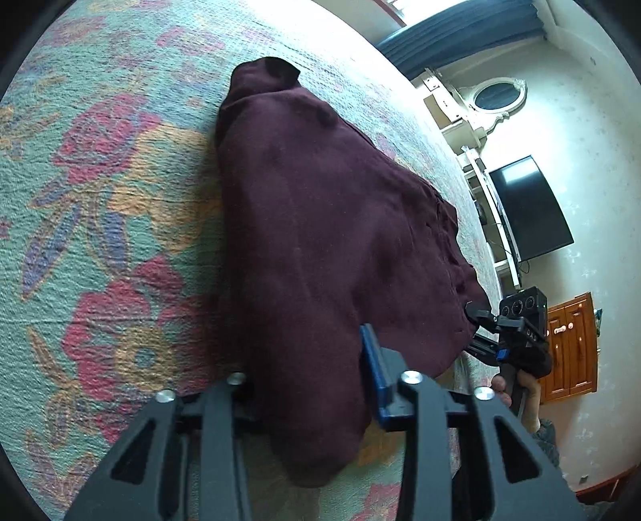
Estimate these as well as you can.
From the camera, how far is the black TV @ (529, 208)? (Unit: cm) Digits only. 129.9
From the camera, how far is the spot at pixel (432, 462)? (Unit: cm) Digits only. 3.9
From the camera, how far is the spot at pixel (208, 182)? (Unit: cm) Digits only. 9.5
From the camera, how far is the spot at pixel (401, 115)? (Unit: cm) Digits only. 41.8
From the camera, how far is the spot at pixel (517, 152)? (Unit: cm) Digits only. 150.2
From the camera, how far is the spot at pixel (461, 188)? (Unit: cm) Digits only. 62.6
